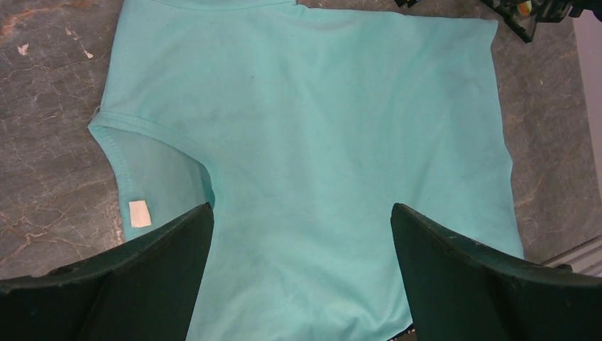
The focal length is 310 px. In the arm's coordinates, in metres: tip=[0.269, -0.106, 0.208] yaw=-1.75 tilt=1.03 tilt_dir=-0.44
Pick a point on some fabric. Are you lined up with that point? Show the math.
Fabric: at (297, 114)
Going straight down, the gripper lands at: (231, 205)
Offset right in the picture ~ 0.075 m
Offset up in the picture ~ 0.107 m
Picture right, in the arm's axes = (cos(yaw), sin(yaw)) = (cos(-1.75), sin(-1.75)) = (-0.178, -0.984)
Picture up, in the arm's axes = (-sin(yaw), cos(yaw)) = (0.984, -0.178)
Move = offset right * picture right + offset up * picture up = 0.075 * (-0.178, -0.984) + 0.107 * (0.984, -0.178) = (0.092, -0.093) m
Target = tip + move = (0.269, -0.106) + (0.092, -0.093) = (0.361, -0.199) m
Distance to move = sqrt(0.092**2 + (-0.093)**2) = 0.131 m
Lined up (within 0.02 m)? 0.131 >= 0.02, so no
